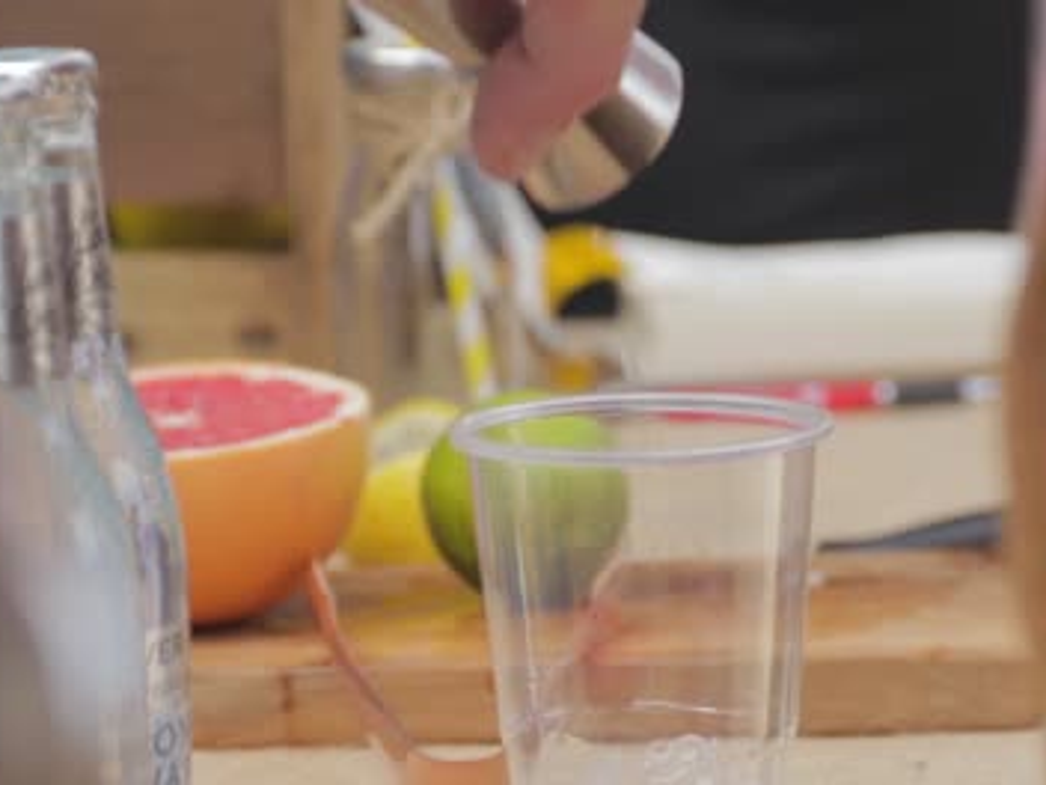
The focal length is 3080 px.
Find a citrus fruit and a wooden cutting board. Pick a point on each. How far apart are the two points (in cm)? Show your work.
Citrus fruit: pixel (257, 474), depth ≈ 93.6 cm
Wooden cutting board: pixel (450, 685), depth ≈ 88.6 cm
Gap across the image ≈ 8.5 cm
Depth gap = 93.6 - 88.6 = 5.0 cm
Distance = √(gap across the image² + depth gap²) = √(8.5² + 5.0²) = 9.9 cm
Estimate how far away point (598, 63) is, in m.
0.800
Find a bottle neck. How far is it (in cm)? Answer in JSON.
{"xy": [78, 224], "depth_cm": 61.8}
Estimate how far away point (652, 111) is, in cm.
87.3
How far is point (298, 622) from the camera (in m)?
0.961
